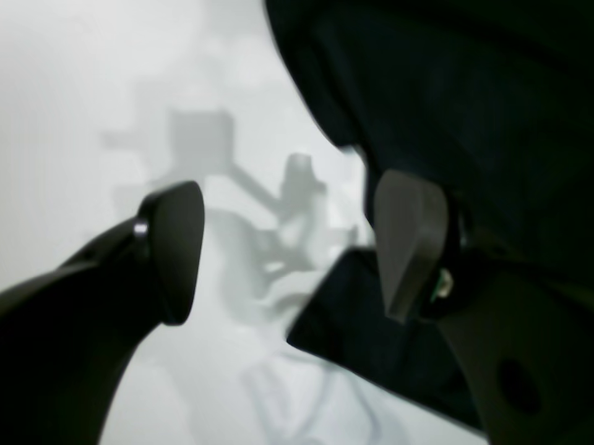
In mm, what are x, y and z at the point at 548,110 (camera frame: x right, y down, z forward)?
(173, -77, 230)

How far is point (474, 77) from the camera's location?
0.741ft

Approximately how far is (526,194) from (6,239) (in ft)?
1.213

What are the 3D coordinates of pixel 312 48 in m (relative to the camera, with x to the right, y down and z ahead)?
(0.010, -0.111, 0.215)

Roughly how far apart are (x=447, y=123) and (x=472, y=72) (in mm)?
36

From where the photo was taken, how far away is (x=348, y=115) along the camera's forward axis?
0.735 feet

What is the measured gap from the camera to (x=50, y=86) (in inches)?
8.58

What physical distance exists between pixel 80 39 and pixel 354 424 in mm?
342

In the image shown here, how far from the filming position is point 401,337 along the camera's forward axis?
25.4cm

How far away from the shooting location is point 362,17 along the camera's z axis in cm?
21.5

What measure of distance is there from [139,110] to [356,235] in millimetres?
170

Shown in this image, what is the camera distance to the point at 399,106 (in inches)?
8.95

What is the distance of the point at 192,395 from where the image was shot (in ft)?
0.883

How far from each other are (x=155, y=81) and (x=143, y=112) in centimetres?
2.1

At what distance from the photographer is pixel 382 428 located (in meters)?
0.271

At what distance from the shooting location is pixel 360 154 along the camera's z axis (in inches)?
9.08

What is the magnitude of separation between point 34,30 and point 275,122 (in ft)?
0.531

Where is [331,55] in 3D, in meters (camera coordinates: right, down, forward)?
(0.022, -0.107, 0.216)
